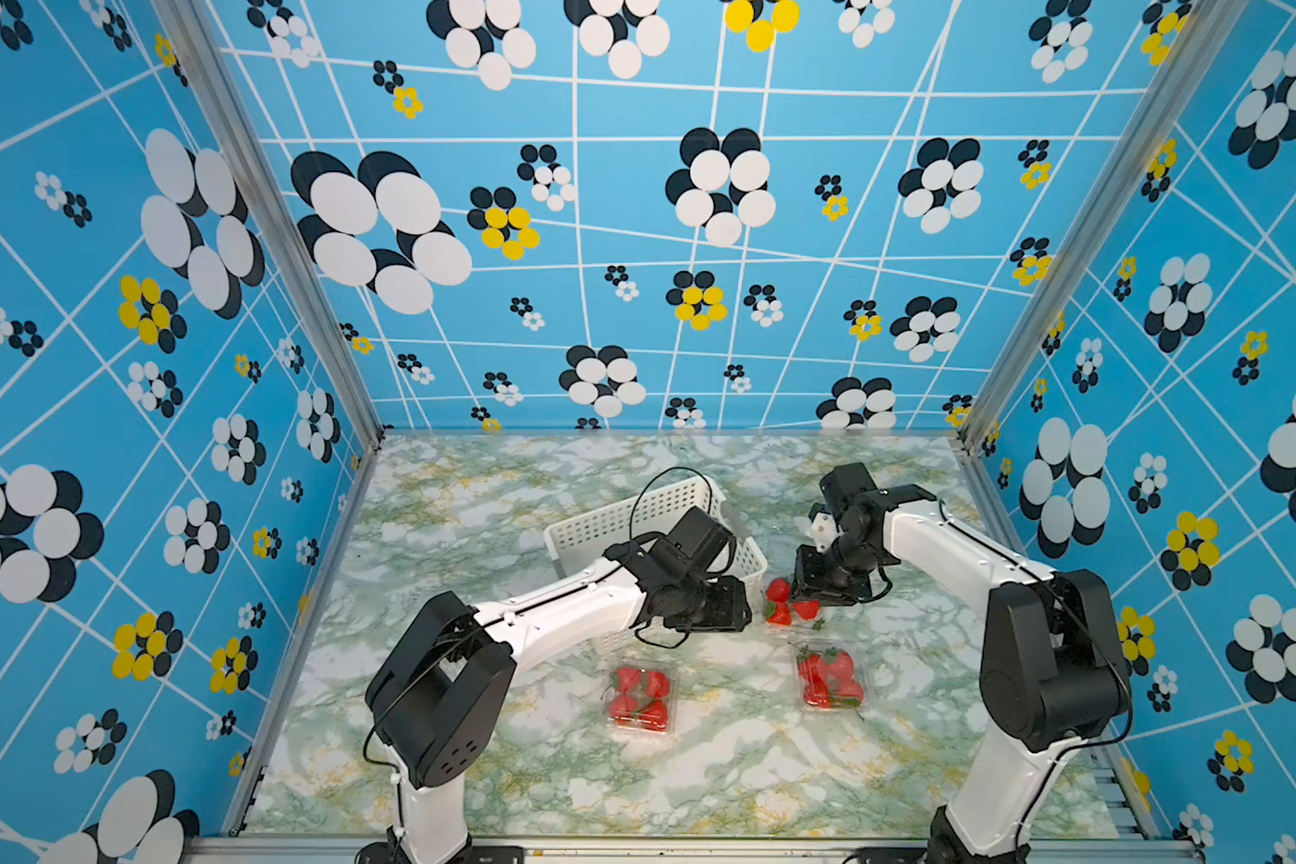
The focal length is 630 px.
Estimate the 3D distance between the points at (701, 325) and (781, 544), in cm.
40.1
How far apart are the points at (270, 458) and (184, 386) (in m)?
0.206
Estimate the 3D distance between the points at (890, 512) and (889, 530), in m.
0.019
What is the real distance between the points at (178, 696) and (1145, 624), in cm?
124.9
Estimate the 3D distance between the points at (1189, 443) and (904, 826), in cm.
59.8
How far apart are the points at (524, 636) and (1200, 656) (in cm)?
82.1
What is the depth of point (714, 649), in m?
0.947
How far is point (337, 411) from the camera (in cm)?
115.5
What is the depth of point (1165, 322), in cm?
82.1
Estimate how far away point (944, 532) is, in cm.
62.0
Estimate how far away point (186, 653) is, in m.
0.764
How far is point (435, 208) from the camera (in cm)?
92.7
